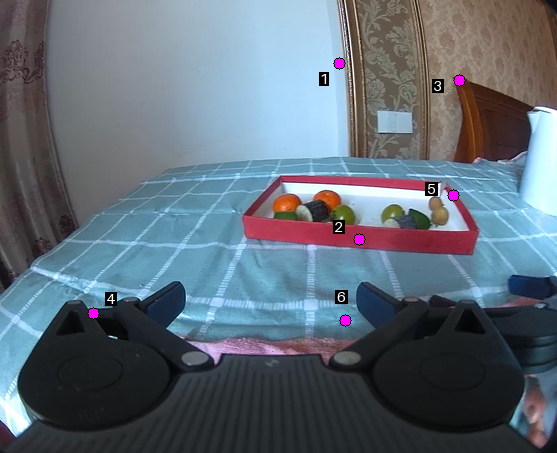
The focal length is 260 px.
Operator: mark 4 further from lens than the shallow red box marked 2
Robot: no
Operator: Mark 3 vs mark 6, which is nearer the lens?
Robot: mark 6
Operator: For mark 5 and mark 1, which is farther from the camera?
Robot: mark 1
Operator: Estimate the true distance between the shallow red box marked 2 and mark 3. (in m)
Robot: 1.186 m
